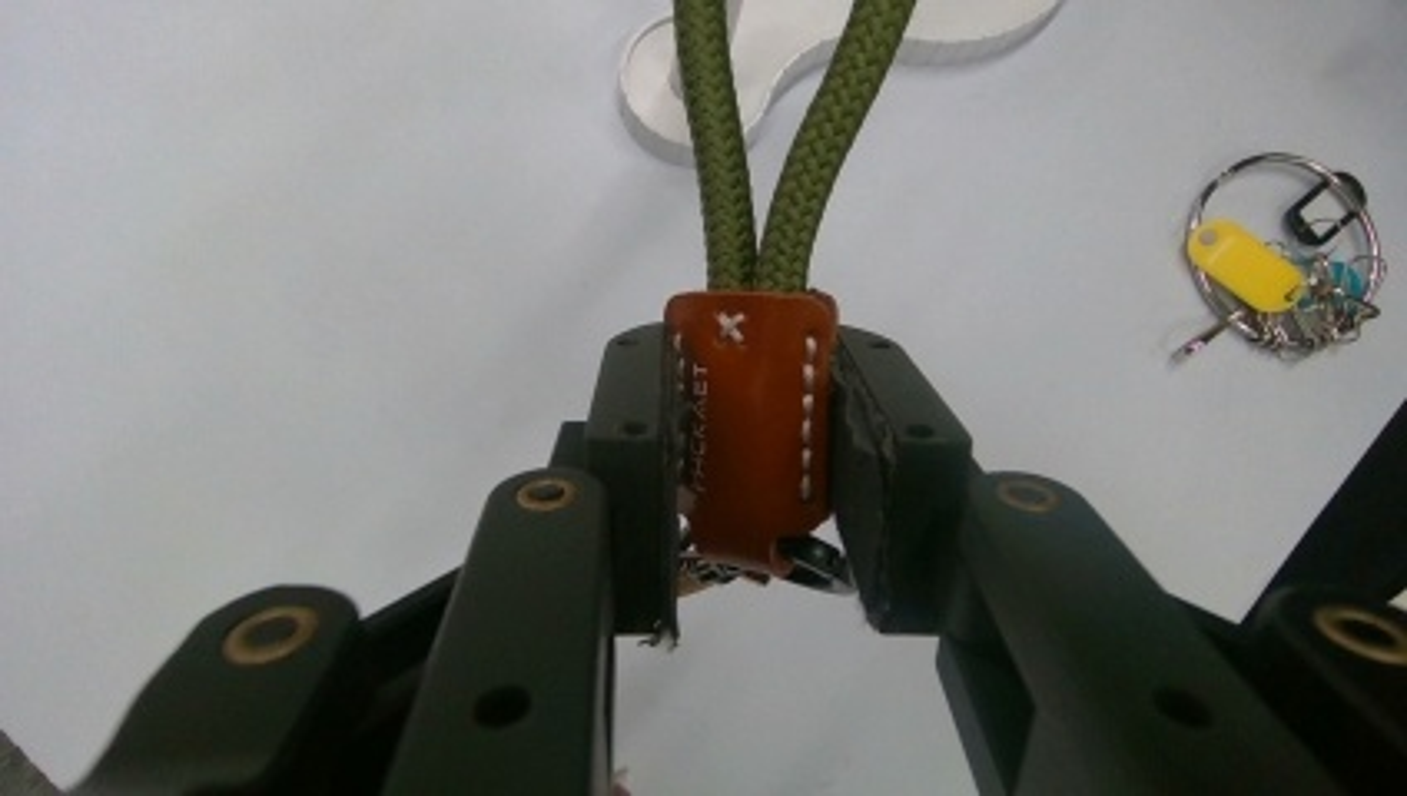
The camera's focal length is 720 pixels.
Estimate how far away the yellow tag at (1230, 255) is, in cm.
28.1
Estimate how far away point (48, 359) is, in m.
0.237
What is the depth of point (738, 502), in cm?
9.6
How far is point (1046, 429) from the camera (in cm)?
28.3
